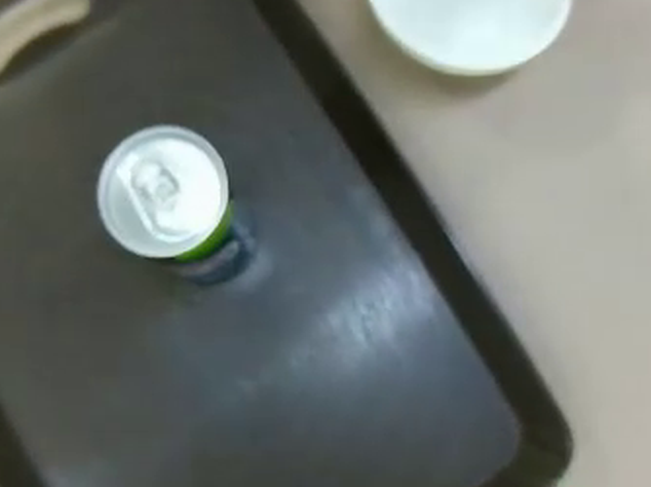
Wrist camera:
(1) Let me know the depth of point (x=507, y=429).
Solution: Roughly 377 mm
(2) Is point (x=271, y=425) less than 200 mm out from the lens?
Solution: Nope
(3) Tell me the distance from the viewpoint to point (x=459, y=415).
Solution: Roughly 375 mm
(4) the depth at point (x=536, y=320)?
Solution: Roughly 386 mm
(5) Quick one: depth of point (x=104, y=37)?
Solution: Roughly 387 mm
